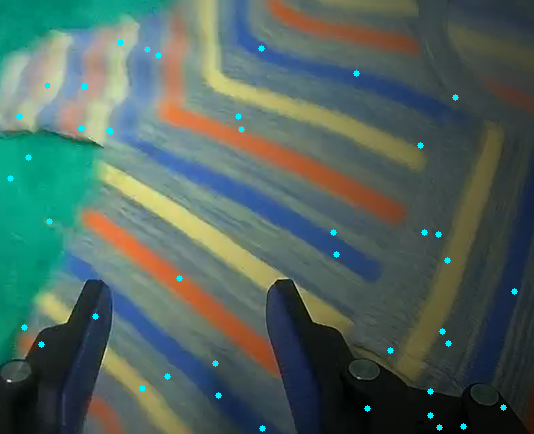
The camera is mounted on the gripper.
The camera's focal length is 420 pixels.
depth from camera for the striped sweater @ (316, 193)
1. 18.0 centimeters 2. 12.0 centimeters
1.
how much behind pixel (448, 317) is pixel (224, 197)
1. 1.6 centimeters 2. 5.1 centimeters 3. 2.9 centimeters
2.
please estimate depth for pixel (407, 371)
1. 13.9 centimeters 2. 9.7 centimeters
1.
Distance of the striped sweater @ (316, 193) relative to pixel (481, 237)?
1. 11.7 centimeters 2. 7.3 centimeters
2.
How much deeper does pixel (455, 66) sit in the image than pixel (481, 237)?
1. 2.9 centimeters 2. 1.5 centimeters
1.
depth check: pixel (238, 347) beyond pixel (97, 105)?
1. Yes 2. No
2.
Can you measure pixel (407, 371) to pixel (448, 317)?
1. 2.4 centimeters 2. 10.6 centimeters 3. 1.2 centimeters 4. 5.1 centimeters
1.
